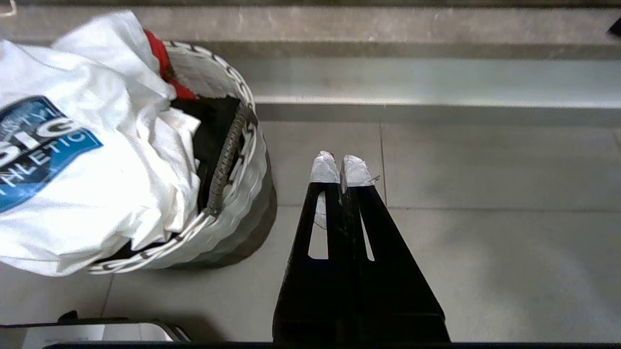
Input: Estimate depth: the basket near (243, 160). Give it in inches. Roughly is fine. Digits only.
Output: 16
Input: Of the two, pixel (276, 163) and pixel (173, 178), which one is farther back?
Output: pixel (276, 163)
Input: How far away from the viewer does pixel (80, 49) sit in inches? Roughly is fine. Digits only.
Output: 17
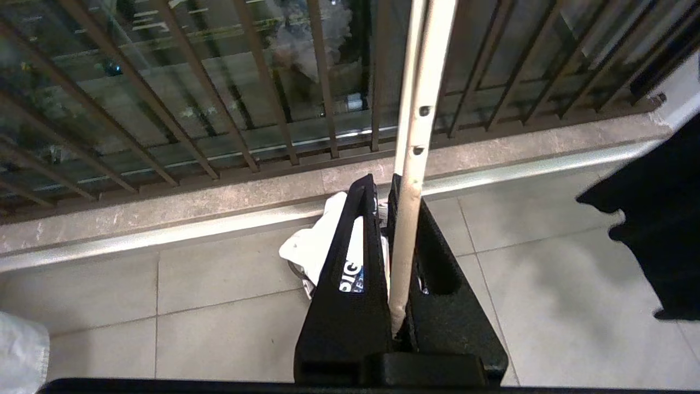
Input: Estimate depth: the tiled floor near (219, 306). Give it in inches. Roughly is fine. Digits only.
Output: 51
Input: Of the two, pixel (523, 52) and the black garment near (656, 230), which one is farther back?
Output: pixel (523, 52)
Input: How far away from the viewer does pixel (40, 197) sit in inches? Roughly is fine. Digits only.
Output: 42
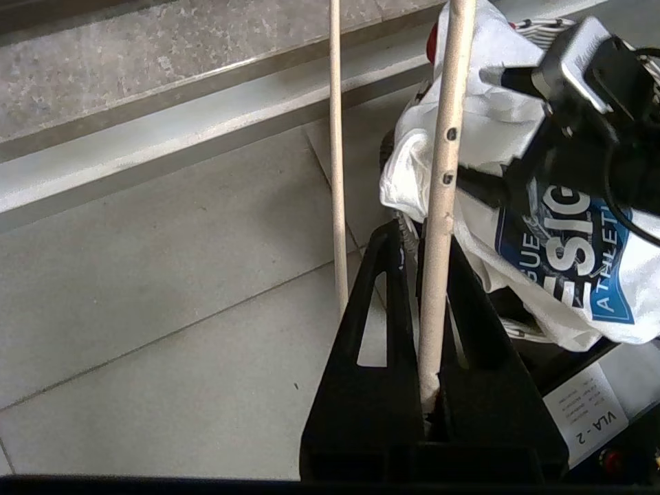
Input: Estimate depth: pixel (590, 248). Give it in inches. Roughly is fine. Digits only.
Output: 15
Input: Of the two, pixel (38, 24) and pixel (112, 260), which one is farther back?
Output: pixel (112, 260)
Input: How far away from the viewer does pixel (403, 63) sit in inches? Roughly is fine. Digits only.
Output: 29
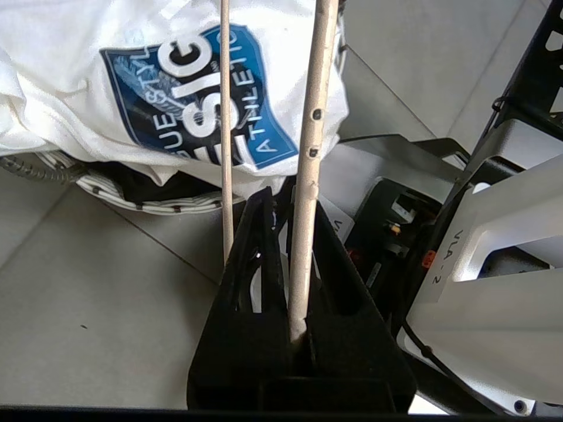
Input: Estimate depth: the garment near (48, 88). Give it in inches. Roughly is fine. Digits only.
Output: 11
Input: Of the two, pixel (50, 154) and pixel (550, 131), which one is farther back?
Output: pixel (550, 131)
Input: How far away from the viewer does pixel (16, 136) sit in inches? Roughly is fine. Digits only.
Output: 10
